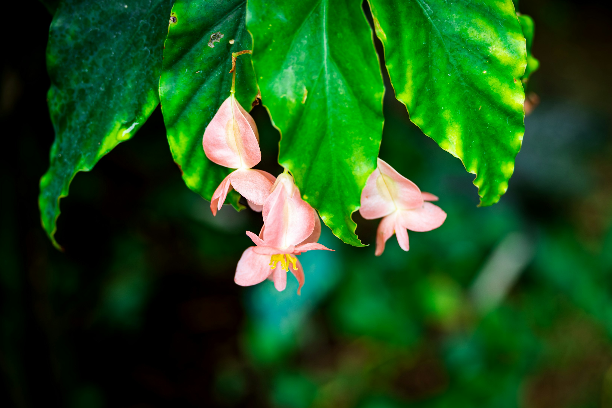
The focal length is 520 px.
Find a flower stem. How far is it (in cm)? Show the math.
Location: (233, 68)
Endpoints: (230, 92), (240, 50)
Size in pixels = sqrt((240 - 230)^2 + (92 - 50)^2) = 43 px
Real size ≈ 1.5 cm
Distance = focal length * real size / size in pixels = 520 * 1.5 / 43 = 18.1 cm
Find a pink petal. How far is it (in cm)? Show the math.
Location: (232, 137)
Endpoints: (223, 101), (238, 167)
Size in pixels = sqrt((238 - 223)^2 + (167 - 101)^2) = 68 px
Real size ≈ 2.4 cm
Distance = focal length * real size / size in pixels = 520 * 2.4 / 68 = 18.4 cm
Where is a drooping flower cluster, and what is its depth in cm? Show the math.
Location: (290, 204)
Endpoints: (205, 152), (437, 226)
Size in pixels = sqrt((437 - 205)^2 + (226 - 152)^2) = 244 px
Real size ≈ 9.0 cm
Distance = focal length * real size / size in pixels = 520 * 9.0 / 244 = 19.2 cm
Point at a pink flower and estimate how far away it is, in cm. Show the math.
Location: (281, 237)
Endpoints: (256, 284), (297, 187)
Size in pixels = sqrt((297 - 256)^2 + (284 - 187)^2) = 105 px
Real size ≈ 3.9 cm
Distance = focal length * real size / size in pixels = 520 * 3.9 / 105 = 19.3 cm
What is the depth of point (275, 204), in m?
0.189
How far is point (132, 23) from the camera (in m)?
0.210
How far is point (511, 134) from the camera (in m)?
0.190
